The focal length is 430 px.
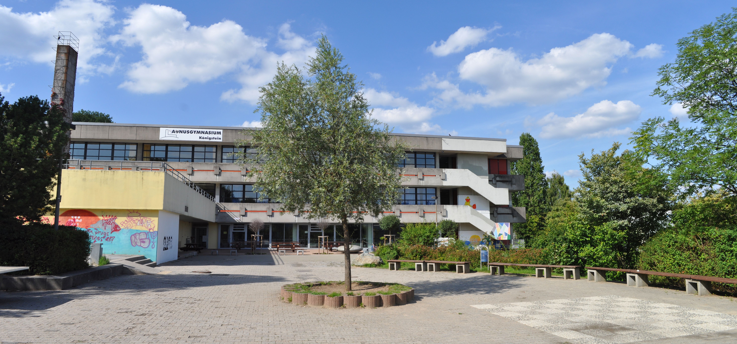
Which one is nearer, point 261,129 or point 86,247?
point 261,129

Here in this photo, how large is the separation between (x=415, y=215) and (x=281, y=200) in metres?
29.6

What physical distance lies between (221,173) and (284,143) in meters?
28.8

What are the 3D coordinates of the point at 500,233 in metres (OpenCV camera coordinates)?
(6.17, 2.89, 20.12)

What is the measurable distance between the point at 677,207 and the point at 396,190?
10793 millimetres

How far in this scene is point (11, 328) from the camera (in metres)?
6.95

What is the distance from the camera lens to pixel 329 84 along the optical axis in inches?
446

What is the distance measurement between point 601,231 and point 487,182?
85.5ft

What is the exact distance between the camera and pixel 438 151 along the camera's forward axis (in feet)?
137

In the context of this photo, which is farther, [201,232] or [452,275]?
[201,232]

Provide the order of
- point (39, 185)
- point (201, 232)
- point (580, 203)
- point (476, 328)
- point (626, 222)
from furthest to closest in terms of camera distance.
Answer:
point (201, 232)
point (580, 203)
point (626, 222)
point (39, 185)
point (476, 328)

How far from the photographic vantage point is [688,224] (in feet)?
44.2

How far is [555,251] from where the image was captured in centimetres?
1641

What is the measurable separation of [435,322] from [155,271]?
1292 centimetres

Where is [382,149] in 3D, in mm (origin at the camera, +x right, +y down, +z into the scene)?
(374, -604, 11508)

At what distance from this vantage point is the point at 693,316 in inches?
328

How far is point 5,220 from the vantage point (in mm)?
11906

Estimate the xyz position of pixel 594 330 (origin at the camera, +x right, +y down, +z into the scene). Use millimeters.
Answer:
(3892, 2737, 7406)

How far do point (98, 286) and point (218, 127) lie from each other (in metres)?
27.0

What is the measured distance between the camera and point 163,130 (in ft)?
121

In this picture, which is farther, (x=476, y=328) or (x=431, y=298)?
(x=431, y=298)

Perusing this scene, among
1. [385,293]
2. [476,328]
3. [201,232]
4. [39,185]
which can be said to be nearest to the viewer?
[476,328]

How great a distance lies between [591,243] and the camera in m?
15.5
